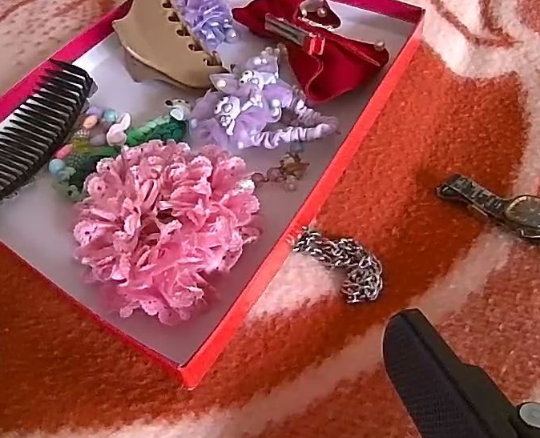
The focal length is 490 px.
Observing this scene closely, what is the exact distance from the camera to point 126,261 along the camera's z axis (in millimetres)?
202

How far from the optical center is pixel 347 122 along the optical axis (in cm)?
27.4

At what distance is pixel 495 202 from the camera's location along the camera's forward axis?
24.9 centimetres

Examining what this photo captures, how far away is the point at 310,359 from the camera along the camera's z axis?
0.707 ft

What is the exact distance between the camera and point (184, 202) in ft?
0.70

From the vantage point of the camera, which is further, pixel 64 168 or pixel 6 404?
pixel 64 168

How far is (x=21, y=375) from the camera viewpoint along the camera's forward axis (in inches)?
7.81

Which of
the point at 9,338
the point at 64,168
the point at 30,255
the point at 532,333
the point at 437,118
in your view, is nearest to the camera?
the point at 532,333

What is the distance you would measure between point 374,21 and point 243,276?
222 millimetres

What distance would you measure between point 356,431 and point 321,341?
52mm

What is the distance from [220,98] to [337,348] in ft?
0.48

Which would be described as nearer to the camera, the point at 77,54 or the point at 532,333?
the point at 532,333

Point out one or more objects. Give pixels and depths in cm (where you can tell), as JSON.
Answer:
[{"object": "wristwatch", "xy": [517, 212], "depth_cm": 23.4}, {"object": "silver chain", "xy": [347, 263]}]

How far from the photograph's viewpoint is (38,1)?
0.42 meters

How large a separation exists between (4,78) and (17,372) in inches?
10.07

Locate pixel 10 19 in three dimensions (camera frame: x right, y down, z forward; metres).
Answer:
(-0.248, -0.193, 0.405)

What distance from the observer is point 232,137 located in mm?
259

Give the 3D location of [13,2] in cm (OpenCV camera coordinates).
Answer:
(-26.3, -22.5, 43.0)
